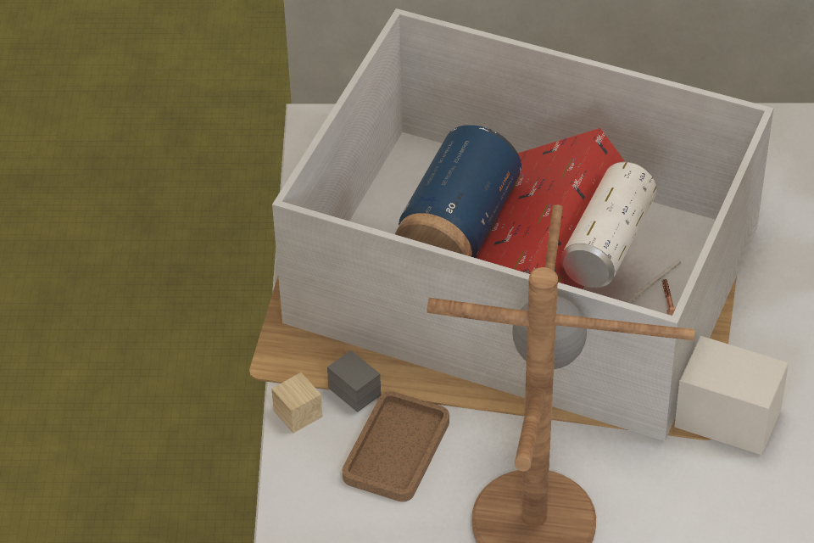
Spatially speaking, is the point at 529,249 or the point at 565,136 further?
the point at 565,136

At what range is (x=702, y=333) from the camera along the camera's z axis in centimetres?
222.9

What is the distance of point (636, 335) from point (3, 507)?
1.47 meters

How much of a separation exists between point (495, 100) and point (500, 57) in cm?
6.2

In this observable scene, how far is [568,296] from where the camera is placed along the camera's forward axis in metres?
2.10

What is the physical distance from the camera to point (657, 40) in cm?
265.2

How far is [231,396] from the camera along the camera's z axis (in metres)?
3.44

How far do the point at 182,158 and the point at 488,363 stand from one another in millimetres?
1652

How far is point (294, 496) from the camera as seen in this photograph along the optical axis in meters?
2.16

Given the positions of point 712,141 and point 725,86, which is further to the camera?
point 725,86

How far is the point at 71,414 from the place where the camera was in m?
3.42

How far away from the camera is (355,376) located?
2213 mm

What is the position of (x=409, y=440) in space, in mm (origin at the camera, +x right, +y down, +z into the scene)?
(3, 161, 2200)

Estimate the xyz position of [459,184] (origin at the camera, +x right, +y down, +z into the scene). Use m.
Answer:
(0.049, -0.083, 2.194)

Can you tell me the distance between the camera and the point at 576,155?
7.379 feet

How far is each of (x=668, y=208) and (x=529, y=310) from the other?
52.9 centimetres

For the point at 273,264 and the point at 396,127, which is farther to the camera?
the point at 273,264
